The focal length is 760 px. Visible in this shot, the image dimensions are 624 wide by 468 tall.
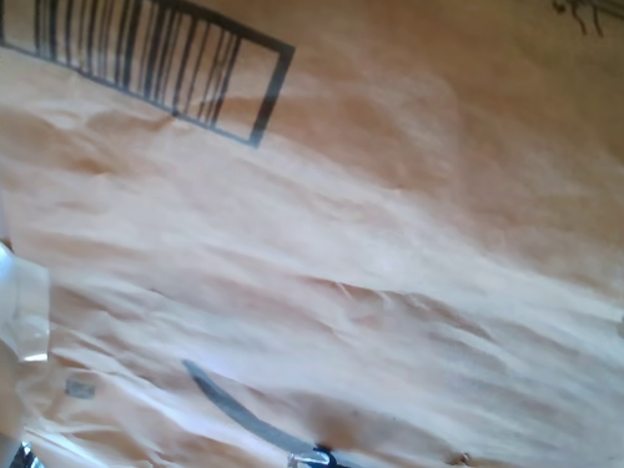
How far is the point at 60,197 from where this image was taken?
278 mm

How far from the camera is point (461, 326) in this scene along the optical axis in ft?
0.963

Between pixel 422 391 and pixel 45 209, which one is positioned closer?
pixel 45 209

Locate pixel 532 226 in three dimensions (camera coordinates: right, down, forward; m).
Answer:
(0.059, -0.002, 0.209)

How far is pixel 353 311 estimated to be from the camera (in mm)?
307

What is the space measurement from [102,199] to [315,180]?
0.309ft

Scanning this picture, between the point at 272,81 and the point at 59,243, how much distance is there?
0.179 meters

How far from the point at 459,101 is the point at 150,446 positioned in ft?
1.273

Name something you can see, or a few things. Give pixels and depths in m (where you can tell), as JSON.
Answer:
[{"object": "small clear plug", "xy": [313, 458]}, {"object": "barcode", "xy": [139, 35], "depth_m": 0.176}]

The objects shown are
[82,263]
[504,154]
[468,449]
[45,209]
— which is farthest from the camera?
[468,449]

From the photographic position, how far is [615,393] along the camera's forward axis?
0.309 meters

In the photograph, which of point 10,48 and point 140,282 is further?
point 140,282

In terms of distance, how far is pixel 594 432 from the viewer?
0.343m

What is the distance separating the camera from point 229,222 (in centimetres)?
26.2

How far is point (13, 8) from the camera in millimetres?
177

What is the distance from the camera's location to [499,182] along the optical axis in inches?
7.78

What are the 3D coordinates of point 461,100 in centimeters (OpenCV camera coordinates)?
(3.5, -3.1, 17.9)

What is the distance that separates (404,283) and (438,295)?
0.045 feet
